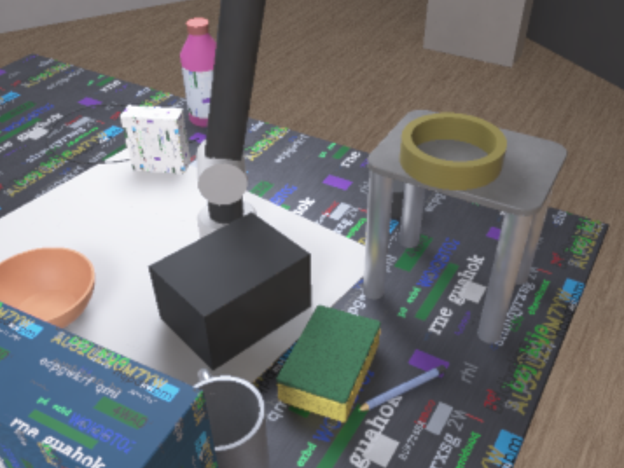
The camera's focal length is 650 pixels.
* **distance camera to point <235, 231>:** 67 cm
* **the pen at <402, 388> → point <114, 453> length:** 33 cm
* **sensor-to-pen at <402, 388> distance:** 60 cm
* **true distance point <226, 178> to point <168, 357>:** 20 cm
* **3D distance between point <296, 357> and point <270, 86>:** 236 cm
